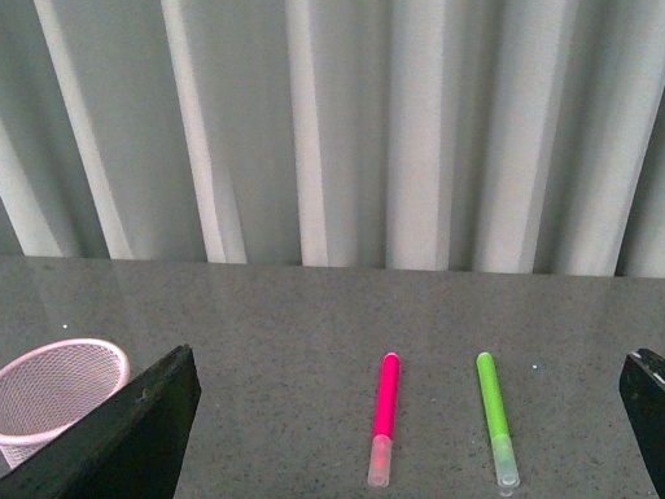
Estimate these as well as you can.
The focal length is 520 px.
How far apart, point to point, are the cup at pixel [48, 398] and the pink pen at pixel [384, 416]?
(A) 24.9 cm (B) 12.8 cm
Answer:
(A) 24.9 cm
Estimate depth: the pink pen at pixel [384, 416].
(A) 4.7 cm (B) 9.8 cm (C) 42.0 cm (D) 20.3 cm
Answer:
(C) 42.0 cm
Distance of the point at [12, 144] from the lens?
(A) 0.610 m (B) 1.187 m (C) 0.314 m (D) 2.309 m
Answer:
(A) 0.610 m
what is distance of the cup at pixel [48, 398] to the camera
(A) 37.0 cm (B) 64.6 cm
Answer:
(A) 37.0 cm
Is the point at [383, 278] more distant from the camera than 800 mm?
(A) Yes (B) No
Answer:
(B) No
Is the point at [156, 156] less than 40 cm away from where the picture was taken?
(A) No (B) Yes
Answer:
(A) No
